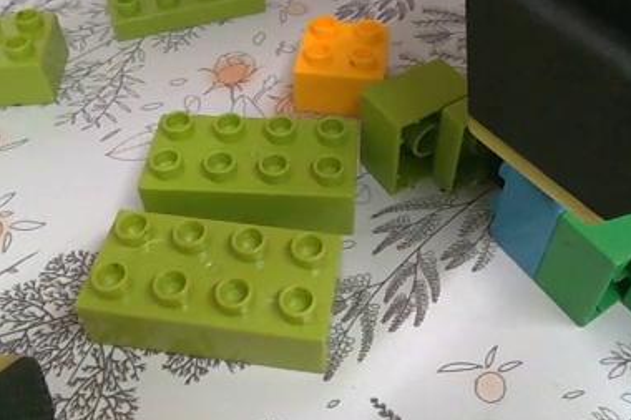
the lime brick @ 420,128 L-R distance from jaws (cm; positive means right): 1.9
